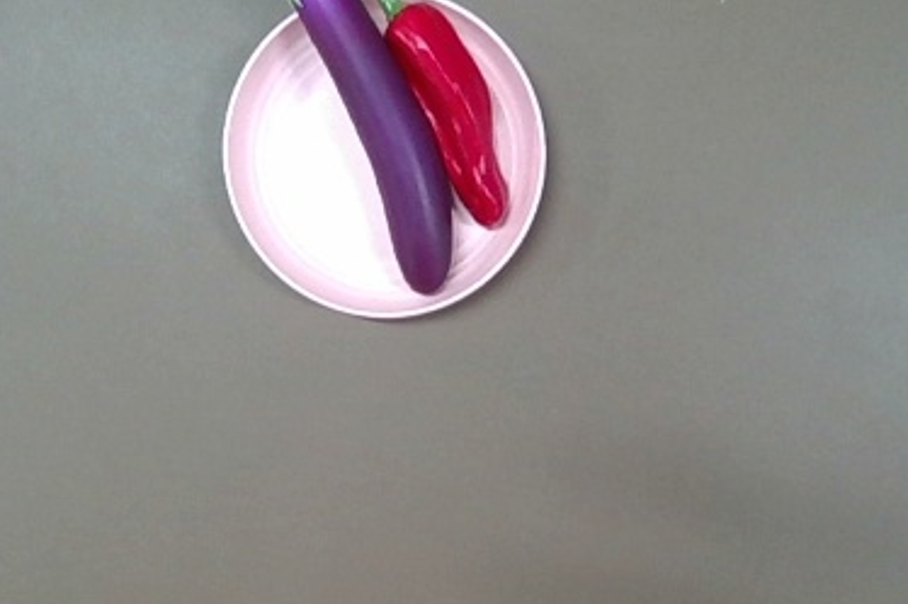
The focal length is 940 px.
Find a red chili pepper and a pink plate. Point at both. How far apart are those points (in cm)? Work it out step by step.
Red chili pepper: at (445, 76), depth ≈ 55.1 cm
Pink plate: at (299, 173), depth ≈ 59.7 cm
Difference across the image ≈ 10.4 cm
Depth difference = 59.7 - 55.1 = 4.6 cm
Total distance = √(difference across the image² + depth difference²) = √(10.4² + 4.6²) = 11.4 cm
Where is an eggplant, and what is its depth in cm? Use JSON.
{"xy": [384, 112], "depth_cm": 54.4}
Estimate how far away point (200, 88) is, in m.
0.597
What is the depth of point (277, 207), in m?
0.598
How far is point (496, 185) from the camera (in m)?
0.576
